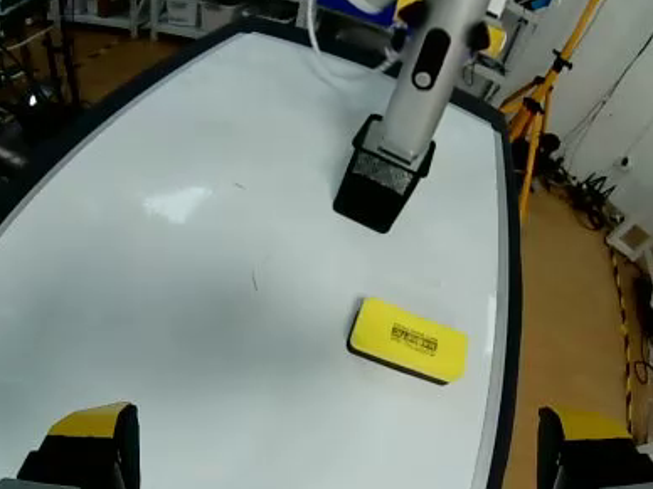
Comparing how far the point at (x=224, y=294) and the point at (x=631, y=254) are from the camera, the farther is the point at (x=631, y=254).
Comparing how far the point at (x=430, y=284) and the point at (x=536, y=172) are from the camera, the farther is the point at (x=536, y=172).
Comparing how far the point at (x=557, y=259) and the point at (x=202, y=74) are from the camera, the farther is the point at (x=557, y=259).
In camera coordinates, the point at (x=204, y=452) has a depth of 23.0 cm.
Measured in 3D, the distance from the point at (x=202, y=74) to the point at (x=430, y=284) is 48.8 cm.
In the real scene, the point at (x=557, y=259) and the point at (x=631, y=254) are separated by 95.2 cm, point to point.
